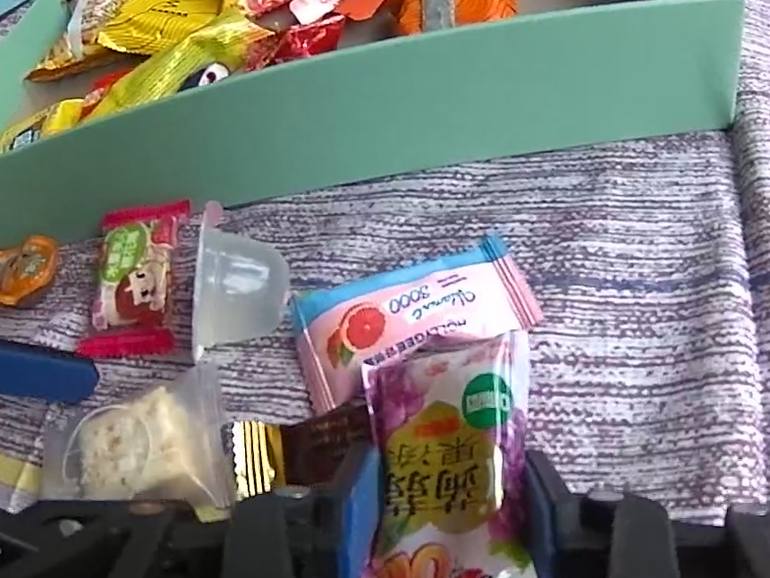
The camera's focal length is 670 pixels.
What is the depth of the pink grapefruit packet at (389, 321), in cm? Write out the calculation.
Actual span ~ 7.3 cm
Opposite edges: (300, 357), (519, 269)
Apparent span = sqrt((519 - 300)**2 + (357 - 269)**2) = 236 px
Distance = focal length * actual span / apparent span = 670 * 7.3 / 236 = 20.7 cm
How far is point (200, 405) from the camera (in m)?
0.202
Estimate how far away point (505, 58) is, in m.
0.206
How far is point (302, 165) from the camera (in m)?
0.240
